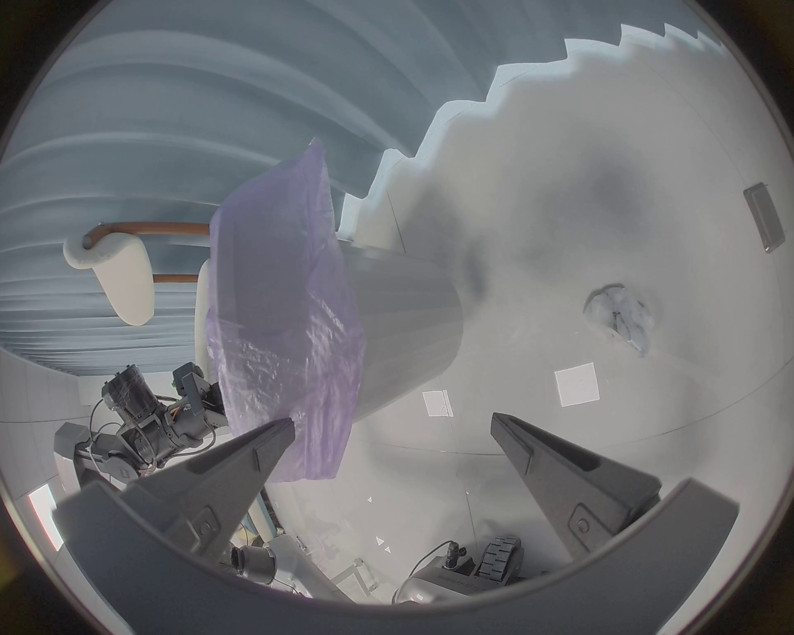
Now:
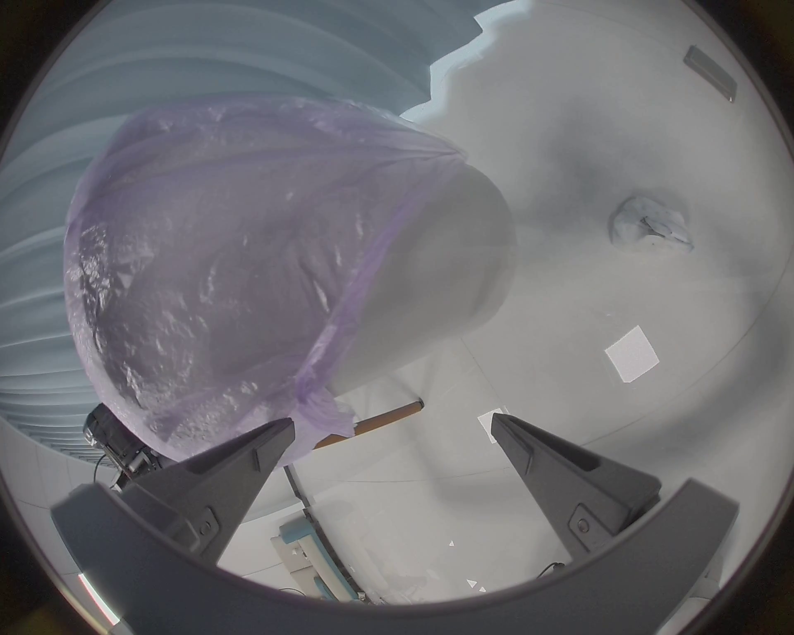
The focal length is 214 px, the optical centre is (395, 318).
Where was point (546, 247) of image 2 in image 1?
[528, 289]
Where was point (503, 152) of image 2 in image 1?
[529, 187]
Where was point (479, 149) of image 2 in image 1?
[509, 172]
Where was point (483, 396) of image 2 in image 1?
[434, 384]
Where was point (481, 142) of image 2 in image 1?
[514, 167]
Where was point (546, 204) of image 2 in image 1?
[544, 253]
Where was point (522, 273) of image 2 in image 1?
[500, 302]
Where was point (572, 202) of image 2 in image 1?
[567, 262]
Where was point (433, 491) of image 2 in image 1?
[368, 452]
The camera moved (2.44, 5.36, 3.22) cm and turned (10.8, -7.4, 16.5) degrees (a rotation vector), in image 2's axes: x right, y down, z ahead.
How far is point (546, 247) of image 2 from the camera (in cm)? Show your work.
In image 1: (528, 289)
Lens distortion: too large to triangulate
Estimated depth ≈ 29.4 cm
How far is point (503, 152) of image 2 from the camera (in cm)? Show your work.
In image 1: (529, 187)
Lens distortion: too large to triangulate
Estimated depth ≈ 31.1 cm
